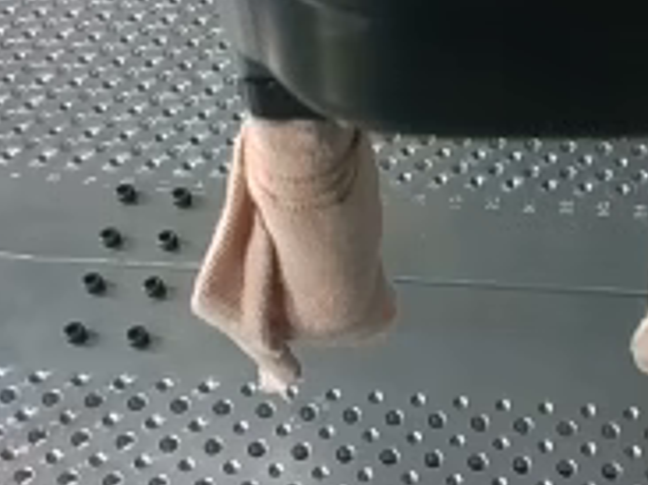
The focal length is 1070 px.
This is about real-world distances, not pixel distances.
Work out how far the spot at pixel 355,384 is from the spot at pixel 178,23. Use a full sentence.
The straight-line distance between the spot at pixel 355,384 and the spot at pixel 178,23 is 0.289 m.

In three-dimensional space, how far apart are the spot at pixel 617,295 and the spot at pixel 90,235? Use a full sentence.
The segment joining the spot at pixel 617,295 and the spot at pixel 90,235 has a length of 0.276 m.

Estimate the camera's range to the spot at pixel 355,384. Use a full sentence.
The distance from the camera to the spot at pixel 355,384 is 0.512 m.

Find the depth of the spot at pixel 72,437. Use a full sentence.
In camera coordinates, the spot at pixel 72,437 has a depth of 0.510 m.

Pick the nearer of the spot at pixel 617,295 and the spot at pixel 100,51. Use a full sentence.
In the depth comparison of the spot at pixel 617,295 and the spot at pixel 100,51, the closer one is the spot at pixel 617,295.

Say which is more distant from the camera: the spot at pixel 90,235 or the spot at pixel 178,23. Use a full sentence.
Comparing the spot at pixel 90,235 with the spot at pixel 178,23, the object at greater depth is the spot at pixel 178,23.

